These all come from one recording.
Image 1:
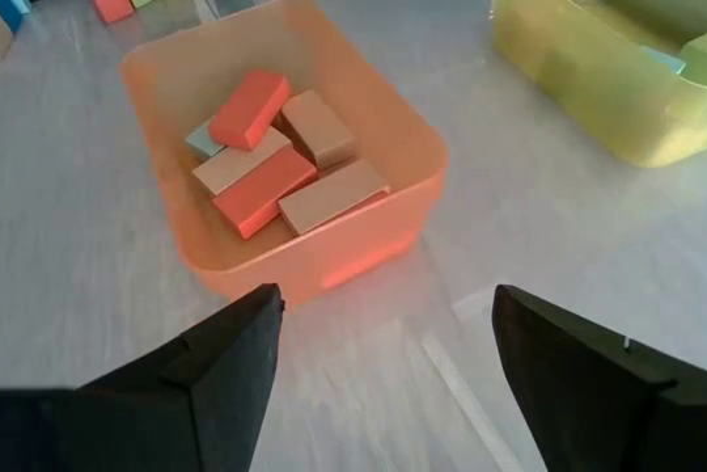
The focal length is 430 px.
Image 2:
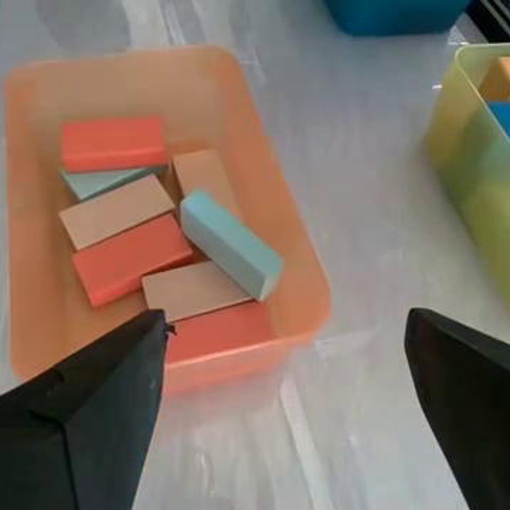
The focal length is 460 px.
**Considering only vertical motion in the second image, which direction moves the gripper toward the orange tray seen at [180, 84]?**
up

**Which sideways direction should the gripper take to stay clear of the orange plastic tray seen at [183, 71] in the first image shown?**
right

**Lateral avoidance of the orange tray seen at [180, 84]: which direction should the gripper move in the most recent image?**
right

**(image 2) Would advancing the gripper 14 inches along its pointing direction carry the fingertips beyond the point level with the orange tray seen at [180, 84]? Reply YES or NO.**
YES

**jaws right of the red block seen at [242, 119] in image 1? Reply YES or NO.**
YES

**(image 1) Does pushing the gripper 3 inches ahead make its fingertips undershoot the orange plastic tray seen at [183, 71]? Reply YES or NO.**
YES

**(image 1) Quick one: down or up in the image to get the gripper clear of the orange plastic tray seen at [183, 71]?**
down

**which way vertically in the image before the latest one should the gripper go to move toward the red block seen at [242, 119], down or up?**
up

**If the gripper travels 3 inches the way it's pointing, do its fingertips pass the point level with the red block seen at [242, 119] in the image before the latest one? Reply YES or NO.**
NO

